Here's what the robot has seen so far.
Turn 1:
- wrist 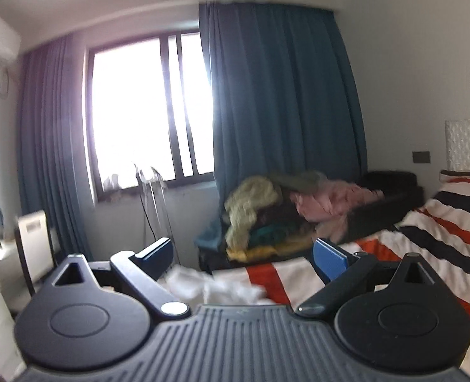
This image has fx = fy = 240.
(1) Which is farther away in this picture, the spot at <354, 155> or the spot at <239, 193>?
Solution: The spot at <354, 155>.
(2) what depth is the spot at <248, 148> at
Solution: 1.9 meters.
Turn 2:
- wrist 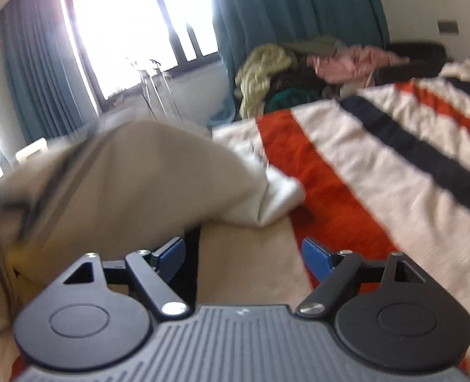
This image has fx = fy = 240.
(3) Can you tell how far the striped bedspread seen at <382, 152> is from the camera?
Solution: 0.3 meters.
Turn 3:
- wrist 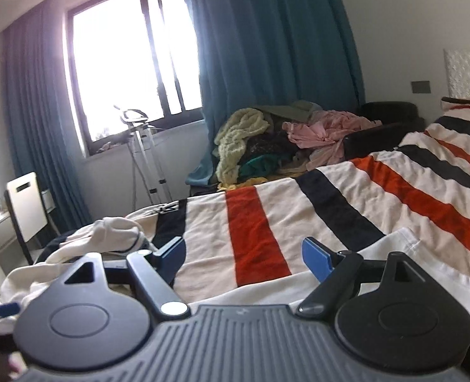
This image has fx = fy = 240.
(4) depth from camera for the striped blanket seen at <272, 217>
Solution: 0.6 meters.
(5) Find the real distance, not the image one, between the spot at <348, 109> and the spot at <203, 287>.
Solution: 2.1 meters.
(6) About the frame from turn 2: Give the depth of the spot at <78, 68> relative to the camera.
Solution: 1.5 meters.
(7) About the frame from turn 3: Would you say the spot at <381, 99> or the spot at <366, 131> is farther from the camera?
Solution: The spot at <381, 99>.
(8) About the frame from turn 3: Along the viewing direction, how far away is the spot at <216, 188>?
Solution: 1.5 meters.
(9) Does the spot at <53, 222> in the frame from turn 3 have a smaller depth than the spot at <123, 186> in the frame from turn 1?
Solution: Yes.
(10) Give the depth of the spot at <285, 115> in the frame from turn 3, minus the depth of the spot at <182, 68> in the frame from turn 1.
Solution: -0.4 meters.
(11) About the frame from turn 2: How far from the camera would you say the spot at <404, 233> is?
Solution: 0.2 meters.
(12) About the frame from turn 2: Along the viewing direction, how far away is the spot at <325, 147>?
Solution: 0.4 meters.
